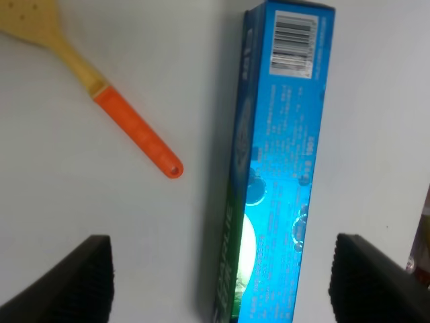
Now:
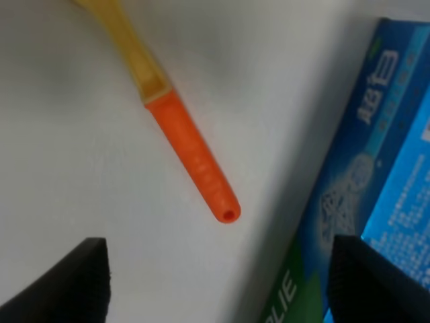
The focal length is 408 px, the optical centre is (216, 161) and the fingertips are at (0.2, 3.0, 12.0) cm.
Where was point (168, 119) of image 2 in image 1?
[112, 107]
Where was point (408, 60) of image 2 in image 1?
[255, 30]
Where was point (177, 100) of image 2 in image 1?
[114, 92]
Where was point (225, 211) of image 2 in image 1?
[171, 169]
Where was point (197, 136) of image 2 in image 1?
[135, 116]
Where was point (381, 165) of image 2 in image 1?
[253, 100]
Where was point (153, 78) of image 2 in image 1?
[96, 82]
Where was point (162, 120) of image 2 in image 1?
[108, 109]
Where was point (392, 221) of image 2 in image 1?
[268, 132]
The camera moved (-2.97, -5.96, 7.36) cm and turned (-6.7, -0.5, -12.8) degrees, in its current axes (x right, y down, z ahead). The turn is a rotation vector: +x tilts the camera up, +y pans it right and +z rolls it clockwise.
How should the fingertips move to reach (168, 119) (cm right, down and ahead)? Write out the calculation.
Same point in image 1: (112, 107)
Lens distortion: small
With the camera's turn undone = (112, 107) rotated by (6.7, 0.5, 12.8) degrees = (133, 36)
Parallax in y = 36 − 119 = -83 px
Pixels from centre = 36 − 161 = -125 px
Depth = (focal length × move down − pixels from centre × move ahead) / parallax = (408 × (-5.96) − (-125) × 7.36) / (-83) = (-2431.68 − (-920)) / (-83) = -1511.68 / (-83) = 18.2 cm
Right of the camera = (x − centre x) × depth / focal length = (168 − 216) × 18.2 / 408 = -2.1 cm
Down from the camera = (y − centre y) × depth / focal length = (119 − 161) × 18.2 / 408 = -1.9 cm
From the fingertips = (right, down, depth) − fingertips = (-2.1, -1.9, 18.2) − (0.2, 3.0, 12.0) = (-2.3, -4.9, 6.2) cm
Is that point where the fingertips would close? no
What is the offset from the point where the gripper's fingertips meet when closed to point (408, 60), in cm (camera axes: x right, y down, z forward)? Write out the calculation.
Same point in image 1: (255, 30)
Lens distortion: small
With the camera's turn undone = (255, 30) rotated by (6.7, 0.5, 12.8) degrees = (295, -12)
Parallax in x = 295 − 408 = -113 px
Pixels from centre = 295 − 216 = 79 px
Depth = (focal length × move right − pixels from centre × move ahead) / parallax = (408 × (-2.97) − 79 × 7.36) / (-113) = (-1211.76 − 581.44) / (-113) = -1793.2 / (-113) = 15.9 cm
Right of the camera = (x − centre x) × depth / focal length = (408 − 216) × 15.9 / 408 = 7.5 cm
Down from the camera = (y − centre y) × depth / focal length = (60 − 161) × 15.9 / 408 = -3.9 cm
From the fingertips = (right, down, depth) − fingertips = (7.5, -3.9, 15.9) − (0.2, 3.0, 12.0) = (7.3, -6.9, 3.9) cm
Is that point where the fingertips would close? no
